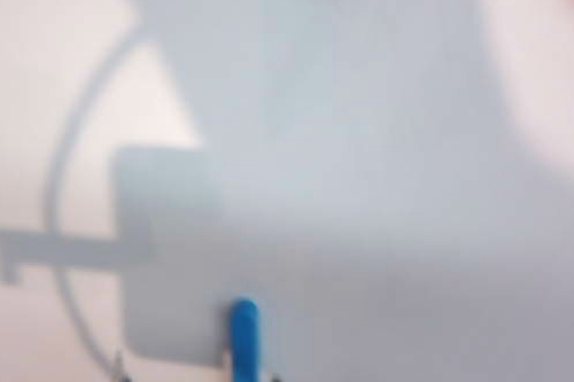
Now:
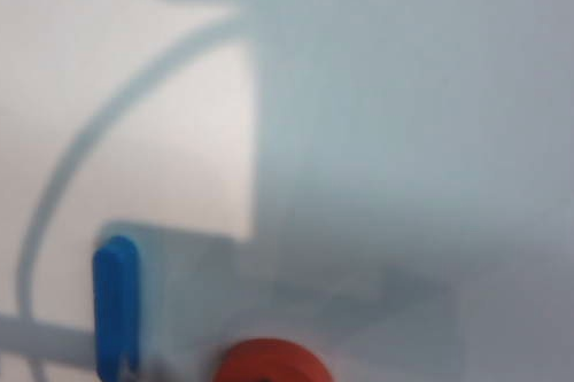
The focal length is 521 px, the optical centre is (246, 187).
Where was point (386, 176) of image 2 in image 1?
[448, 236]
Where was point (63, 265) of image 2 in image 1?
[212, 311]
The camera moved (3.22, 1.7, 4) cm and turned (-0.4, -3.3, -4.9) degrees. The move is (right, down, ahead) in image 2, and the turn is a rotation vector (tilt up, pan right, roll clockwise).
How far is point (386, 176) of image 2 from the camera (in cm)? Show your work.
Match in image 1: (448, 236)
Lens distortion: small
Corrected for the turn = (448, 236) rotated by (0.4, 3.3, 4.9) degrees = (478, 252)
Parallax in x = 478 - 386 = 92 px
Pixels from centre = 478 - 246 = 232 px
Depth = (focal length · move right - pixels from centre · move ahead) / parallax = (521 · 3.22 - 232 · 4) / 92 = (1677.62 - 928) / 92 = 749.62 / 92 = 8.1 cm
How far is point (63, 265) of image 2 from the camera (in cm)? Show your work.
Match in image 1: (212, 311)
Lens distortion: small
Corrected for the turn = (212, 311) rotated by (0.4, 3.3, 4.9) degrees = (232, 305)
Parallax in x = 232 - 63 = 169 px
Pixels from centre = 232 - 246 = -14 px
Depth = (focal length · move right - pixels from centre · move ahead) / parallax = (521 · 3.22 - (-14) · 4) / 169 = (1677.62 - (-56)) / 169 = 1733.62 / 169 = 10.3 cm
